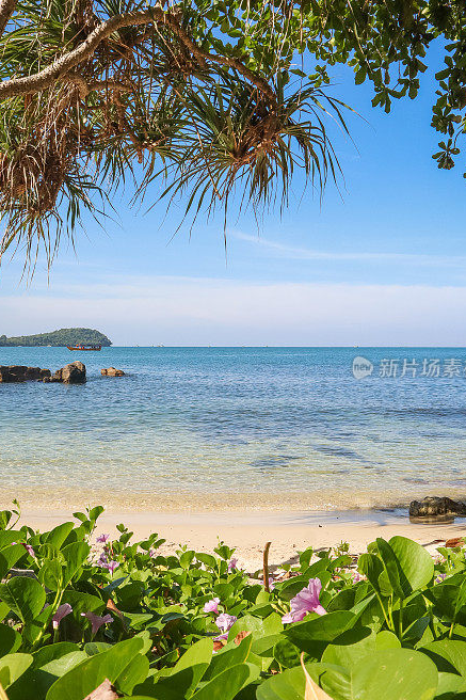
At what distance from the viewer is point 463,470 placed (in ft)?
28.1

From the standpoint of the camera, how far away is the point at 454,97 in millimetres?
3085

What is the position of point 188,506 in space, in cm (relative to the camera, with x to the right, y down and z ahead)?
(-52, 182, 650)

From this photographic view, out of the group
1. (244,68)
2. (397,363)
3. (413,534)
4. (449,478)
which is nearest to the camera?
(244,68)

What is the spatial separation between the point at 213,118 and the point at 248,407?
17796 millimetres

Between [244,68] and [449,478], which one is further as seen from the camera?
[449,478]

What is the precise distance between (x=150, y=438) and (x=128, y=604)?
1155 centimetres

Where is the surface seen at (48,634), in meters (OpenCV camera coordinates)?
(-0.22, 0.34, 0.66)

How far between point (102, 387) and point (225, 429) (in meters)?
16.1

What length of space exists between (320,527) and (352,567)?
233cm

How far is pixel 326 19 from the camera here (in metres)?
2.94

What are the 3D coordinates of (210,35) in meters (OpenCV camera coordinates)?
(-0.13, -1.87, 3.42)

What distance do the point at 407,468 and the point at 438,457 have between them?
1.31 metres

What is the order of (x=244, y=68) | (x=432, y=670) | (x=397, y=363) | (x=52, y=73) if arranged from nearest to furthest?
1. (x=432, y=670)
2. (x=52, y=73)
3. (x=244, y=68)
4. (x=397, y=363)

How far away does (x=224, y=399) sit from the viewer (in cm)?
2389

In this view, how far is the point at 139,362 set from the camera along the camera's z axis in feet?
220

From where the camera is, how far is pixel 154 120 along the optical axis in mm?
3721

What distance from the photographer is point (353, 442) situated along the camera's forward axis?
1157 cm

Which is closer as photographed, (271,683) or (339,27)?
(271,683)

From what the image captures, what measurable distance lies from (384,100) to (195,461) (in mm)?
7181

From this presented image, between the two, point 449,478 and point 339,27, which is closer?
point 339,27

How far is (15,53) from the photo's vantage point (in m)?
3.20

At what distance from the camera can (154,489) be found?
24.1 feet
